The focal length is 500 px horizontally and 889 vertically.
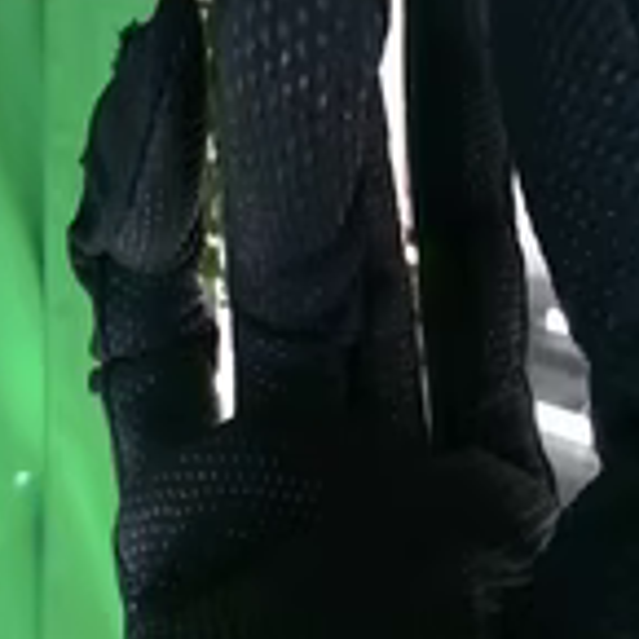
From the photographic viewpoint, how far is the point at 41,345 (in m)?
1.13

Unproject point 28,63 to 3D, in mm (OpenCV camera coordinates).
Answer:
(-633, -313, 1066)

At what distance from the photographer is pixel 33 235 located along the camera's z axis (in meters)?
1.09

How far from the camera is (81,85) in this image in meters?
1.16

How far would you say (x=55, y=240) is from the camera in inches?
44.47

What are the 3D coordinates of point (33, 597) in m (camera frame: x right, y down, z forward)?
(-0.658, 0.357, 1.174)

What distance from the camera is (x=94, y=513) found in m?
1.27

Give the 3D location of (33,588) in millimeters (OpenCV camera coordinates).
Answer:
(-657, 345, 1172)

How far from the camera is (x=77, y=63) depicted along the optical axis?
3.784ft

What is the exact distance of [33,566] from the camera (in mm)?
1167

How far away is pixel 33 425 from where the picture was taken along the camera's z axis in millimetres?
1136

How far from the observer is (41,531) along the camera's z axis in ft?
3.84
